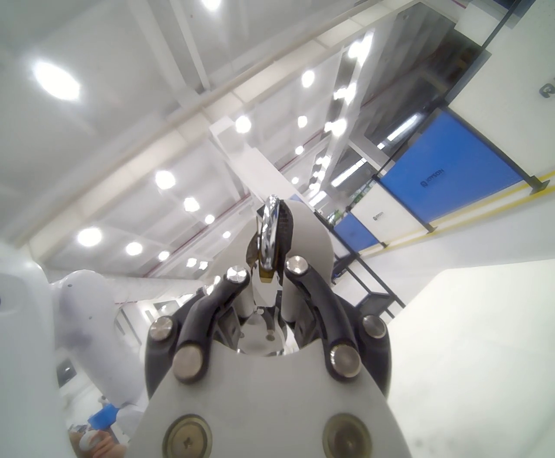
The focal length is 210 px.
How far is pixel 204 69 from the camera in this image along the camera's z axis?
103.49 inches

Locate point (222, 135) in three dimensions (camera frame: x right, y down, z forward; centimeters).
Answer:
(-68.0, -105.1, 264.1)

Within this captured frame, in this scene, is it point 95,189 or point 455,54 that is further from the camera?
point 455,54

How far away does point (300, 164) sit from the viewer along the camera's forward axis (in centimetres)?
536.3

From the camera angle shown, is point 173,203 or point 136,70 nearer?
point 136,70

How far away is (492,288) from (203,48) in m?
3.32

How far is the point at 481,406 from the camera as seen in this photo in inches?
9.22

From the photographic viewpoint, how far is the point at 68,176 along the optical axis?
2.43m

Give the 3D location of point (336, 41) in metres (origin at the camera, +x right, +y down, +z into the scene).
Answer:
(0.868, -2.524, 2.870)

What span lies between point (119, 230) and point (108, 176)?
121.4 cm

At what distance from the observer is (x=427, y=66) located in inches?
172.97

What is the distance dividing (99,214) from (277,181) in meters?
2.27

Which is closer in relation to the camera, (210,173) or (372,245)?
(210,173)

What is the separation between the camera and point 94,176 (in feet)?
8.14

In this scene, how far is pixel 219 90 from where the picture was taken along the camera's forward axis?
2.75 meters

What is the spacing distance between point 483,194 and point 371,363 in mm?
2775

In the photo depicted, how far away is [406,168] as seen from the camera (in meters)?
2.54

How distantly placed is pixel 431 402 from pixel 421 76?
248.20 inches

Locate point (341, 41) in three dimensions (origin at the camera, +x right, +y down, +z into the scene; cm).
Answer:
(93.8, -253.0, 287.4)

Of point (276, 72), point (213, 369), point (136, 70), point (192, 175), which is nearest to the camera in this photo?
point (213, 369)

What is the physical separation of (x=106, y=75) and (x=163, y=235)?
2.92 m

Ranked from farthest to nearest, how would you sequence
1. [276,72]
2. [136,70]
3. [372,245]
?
[372,245], [276,72], [136,70]

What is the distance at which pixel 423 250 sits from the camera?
2522 millimetres
